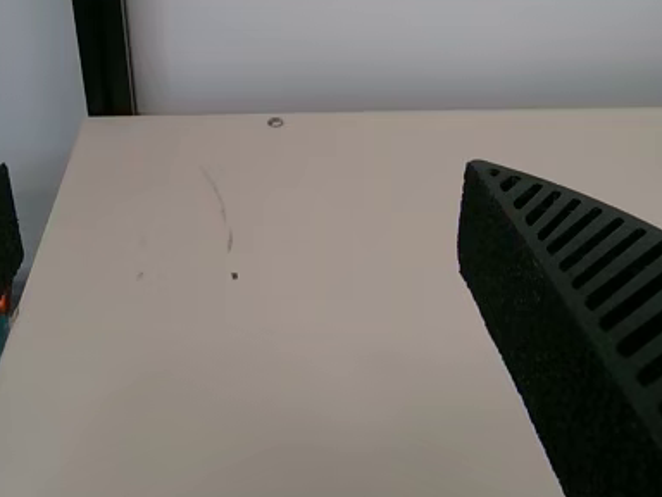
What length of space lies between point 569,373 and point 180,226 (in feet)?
1.299

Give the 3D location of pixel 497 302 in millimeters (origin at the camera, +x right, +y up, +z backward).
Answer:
(28, -9, -118)

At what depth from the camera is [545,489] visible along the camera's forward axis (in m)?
0.332

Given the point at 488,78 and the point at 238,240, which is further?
the point at 488,78

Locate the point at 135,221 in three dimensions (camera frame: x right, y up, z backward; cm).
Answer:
(-13.7, 1.9, -46.3)

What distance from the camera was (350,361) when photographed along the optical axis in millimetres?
382

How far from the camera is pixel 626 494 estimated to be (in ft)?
0.268

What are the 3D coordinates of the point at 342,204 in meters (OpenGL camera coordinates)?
(0.008, 0.033, -0.498)

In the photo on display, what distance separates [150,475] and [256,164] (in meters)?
0.276

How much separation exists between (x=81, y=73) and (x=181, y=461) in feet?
1.327

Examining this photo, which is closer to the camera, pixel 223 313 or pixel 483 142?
pixel 223 313

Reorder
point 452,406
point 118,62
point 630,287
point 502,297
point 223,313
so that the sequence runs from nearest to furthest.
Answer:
point 630,287 → point 502,297 → point 452,406 → point 223,313 → point 118,62

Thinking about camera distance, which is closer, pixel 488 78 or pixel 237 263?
pixel 237 263

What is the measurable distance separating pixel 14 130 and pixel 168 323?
0.340m

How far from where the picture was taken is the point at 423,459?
1.107 ft

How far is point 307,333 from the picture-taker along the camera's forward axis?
0.395m

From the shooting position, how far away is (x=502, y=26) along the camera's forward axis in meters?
0.638

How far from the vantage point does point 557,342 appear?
0.315 ft

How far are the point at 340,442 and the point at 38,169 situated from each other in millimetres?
453

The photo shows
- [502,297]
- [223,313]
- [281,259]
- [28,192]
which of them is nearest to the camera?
[502,297]

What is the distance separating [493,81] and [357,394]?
1.371ft

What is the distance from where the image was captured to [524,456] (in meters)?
0.345

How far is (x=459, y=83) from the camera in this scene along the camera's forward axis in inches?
26.23
